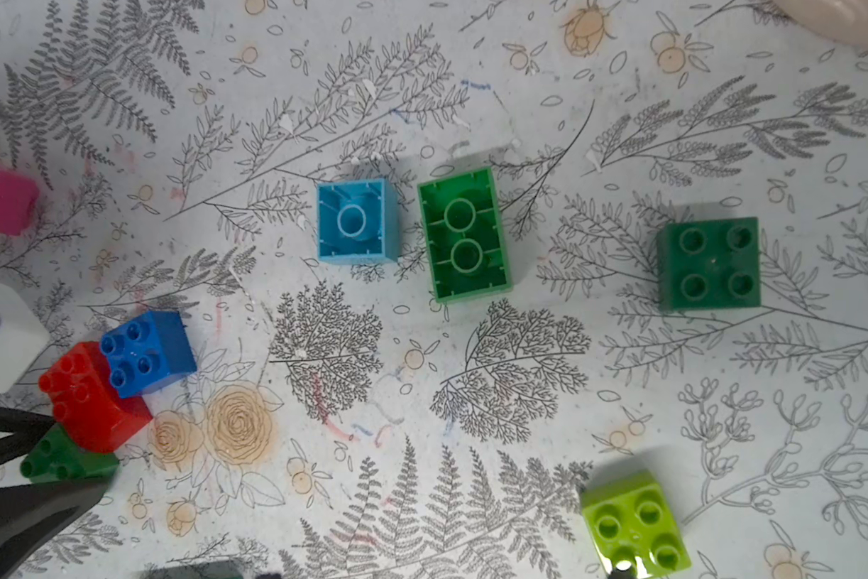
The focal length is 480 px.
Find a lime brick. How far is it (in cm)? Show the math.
Position in the image: (626, 510)
Opposite edges: (595, 544), (672, 515)
Size in pixels = √((672 − 595)² + (544 − 515)²) = 82 px
Real size ≈ 3.1 cm
Distance from the camera = focal length × real size / size in pixels = 480 × 3.1 / 82 = 18.1 cm
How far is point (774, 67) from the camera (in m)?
0.194
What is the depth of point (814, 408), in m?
0.190
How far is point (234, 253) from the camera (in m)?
0.246
